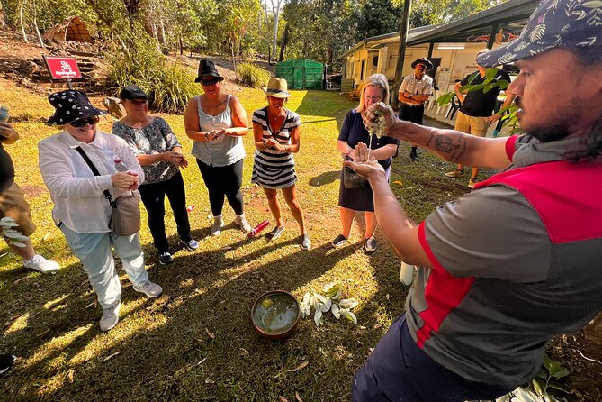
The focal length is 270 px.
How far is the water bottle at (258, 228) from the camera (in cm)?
428.7
